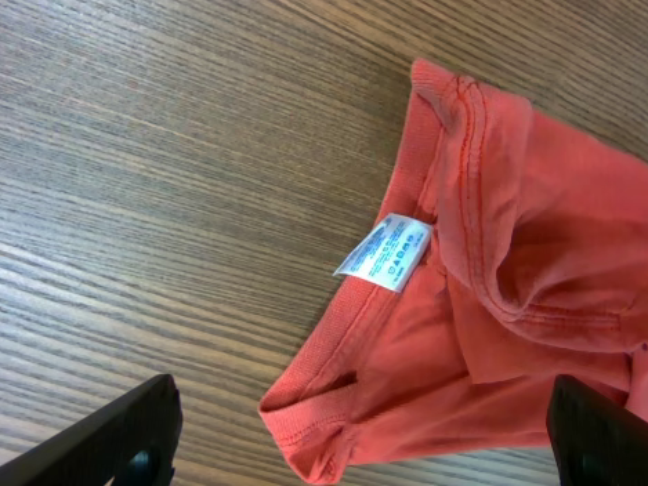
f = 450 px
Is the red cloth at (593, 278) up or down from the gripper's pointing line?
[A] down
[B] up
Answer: A
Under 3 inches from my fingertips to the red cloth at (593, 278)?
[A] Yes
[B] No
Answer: B
